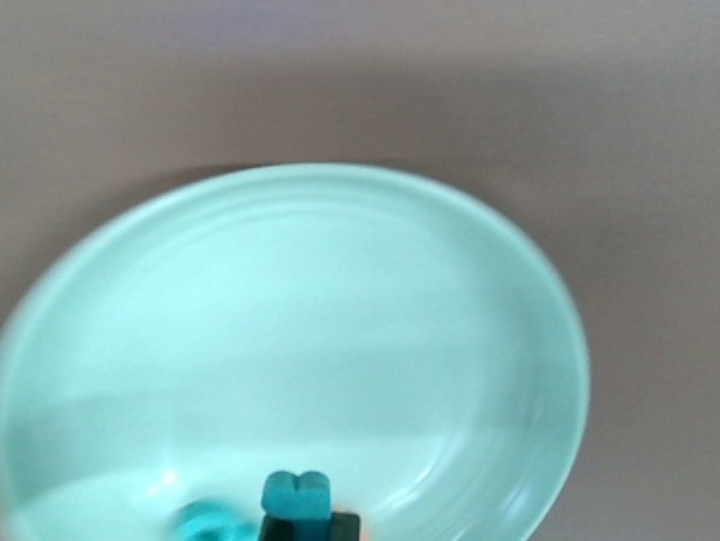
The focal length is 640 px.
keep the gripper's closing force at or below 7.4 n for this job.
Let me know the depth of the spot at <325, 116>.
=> 7.7 inches
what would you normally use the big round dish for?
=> it's normally used for holding or serving food.
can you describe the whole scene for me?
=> a large pale mint-green dish sits on a plain brownish-grey surface and fills much of the view. near the bottom edge there's a teal piece with a rounded, notched top next to something black, and a blurry turquoise item beside it. the rest of the surface looks empty, and the picture is a bit blurry.
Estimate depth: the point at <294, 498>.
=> 5.5 inches
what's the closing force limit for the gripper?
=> 7.4 n
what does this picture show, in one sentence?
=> it shows a shiny mint-green dish on a brownish-grey surface, with a few small teal and black things at the bottom edge.
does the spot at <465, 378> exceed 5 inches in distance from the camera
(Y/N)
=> Y
